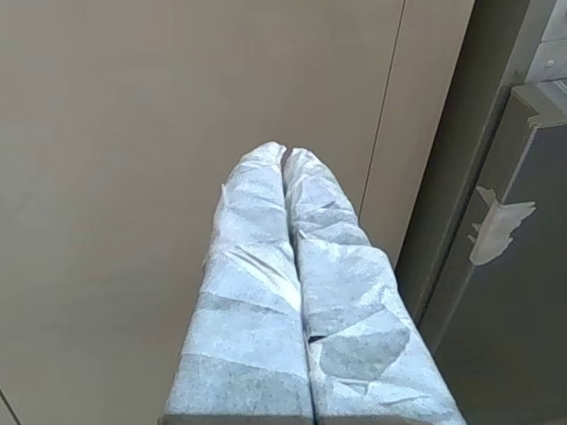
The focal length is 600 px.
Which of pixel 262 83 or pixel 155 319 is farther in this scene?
pixel 155 319

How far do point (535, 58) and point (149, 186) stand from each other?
400 mm

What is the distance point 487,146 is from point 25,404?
72.1cm

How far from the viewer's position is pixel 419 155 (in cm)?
70.4

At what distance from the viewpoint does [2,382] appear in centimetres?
79.9

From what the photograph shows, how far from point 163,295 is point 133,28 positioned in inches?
14.67

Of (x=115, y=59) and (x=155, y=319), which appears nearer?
(x=115, y=59)

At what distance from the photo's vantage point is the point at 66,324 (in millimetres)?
748

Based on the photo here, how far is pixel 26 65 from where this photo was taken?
48.5cm

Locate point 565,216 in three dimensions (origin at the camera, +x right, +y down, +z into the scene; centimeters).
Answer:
(31.1, 0.4, 69.6)

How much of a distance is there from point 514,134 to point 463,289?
0.234 metres

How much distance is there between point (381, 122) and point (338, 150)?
0.176 feet

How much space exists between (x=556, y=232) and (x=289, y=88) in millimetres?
365

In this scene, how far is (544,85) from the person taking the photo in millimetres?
606

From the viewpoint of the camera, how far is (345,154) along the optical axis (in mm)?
666

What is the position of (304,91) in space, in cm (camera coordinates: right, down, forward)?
(1.9, -11.9, 59.0)

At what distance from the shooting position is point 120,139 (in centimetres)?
56.7

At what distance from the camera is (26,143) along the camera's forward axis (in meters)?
0.540

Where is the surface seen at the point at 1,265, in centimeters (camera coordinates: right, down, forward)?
(-31.4, 5.9, 64.1)

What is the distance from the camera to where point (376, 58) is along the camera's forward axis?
0.586m

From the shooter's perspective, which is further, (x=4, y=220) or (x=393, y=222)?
(x=393, y=222)
